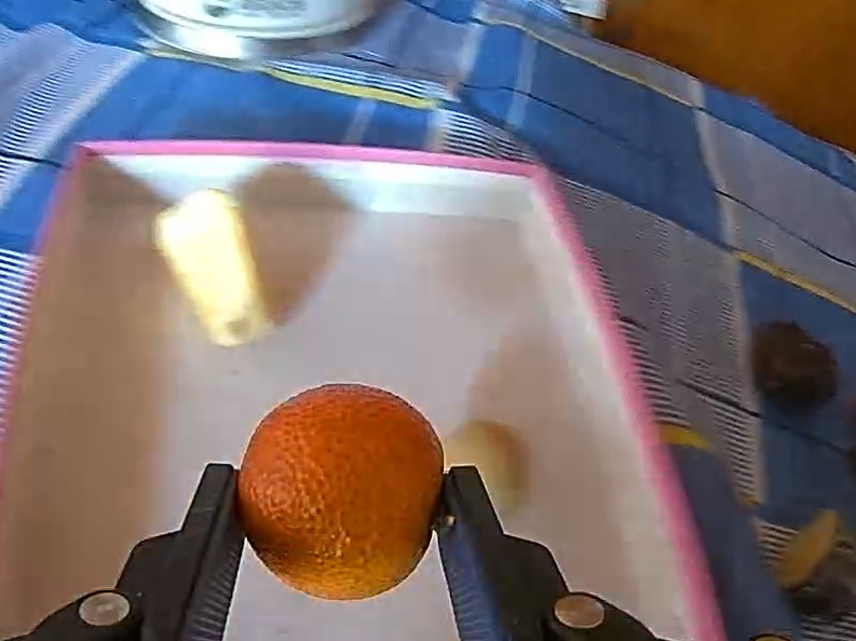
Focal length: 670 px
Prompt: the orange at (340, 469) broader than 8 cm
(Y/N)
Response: N

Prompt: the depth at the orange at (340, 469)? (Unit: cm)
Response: 10.3 cm

